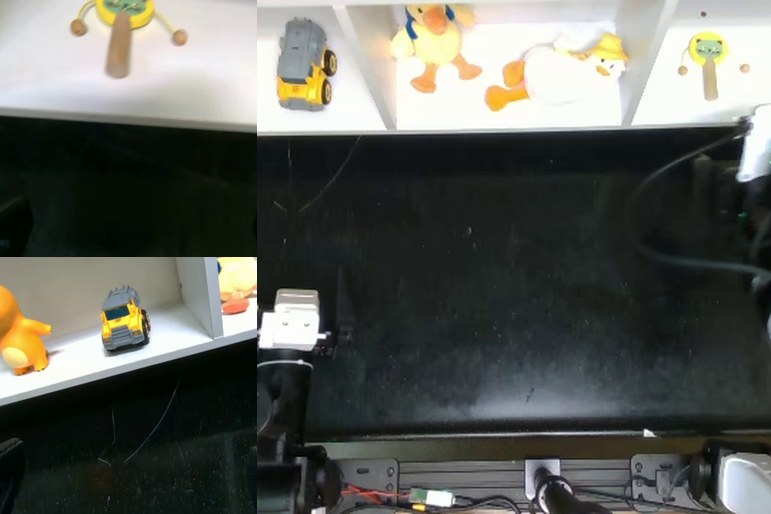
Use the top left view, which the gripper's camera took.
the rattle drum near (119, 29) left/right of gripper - left
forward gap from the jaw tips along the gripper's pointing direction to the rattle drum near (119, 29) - 0.13 m
